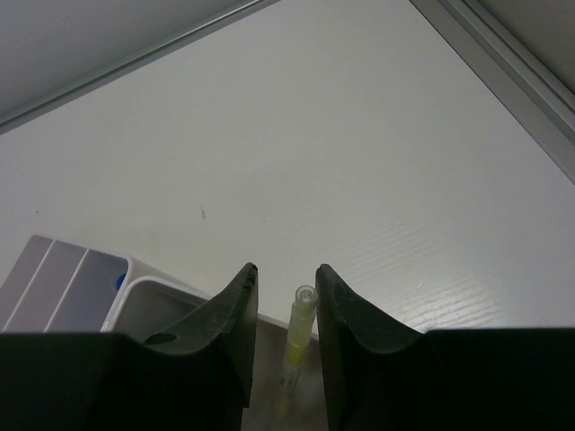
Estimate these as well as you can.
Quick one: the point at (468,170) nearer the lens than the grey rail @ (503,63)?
Yes
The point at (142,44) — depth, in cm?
44.0 centimetres
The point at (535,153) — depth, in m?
0.272 metres
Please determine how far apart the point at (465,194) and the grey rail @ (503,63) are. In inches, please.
5.8 inches
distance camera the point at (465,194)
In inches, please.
10.7 inches
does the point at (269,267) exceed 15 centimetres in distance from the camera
Yes
